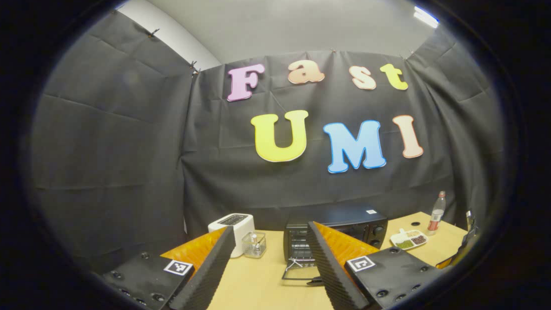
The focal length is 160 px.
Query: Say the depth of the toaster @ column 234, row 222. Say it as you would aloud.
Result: Sixty centimetres
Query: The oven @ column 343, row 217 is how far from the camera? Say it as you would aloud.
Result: Forty-eight centimetres
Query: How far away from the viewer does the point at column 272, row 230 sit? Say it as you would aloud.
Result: Eighty-five centimetres
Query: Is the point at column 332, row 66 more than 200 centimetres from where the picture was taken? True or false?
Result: False
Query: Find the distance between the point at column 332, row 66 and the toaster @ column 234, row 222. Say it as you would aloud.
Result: One hundred thirty-two centimetres
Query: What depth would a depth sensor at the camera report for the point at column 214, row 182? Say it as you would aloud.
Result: Ninety-two centimetres
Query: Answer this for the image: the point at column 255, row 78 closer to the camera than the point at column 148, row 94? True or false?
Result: False
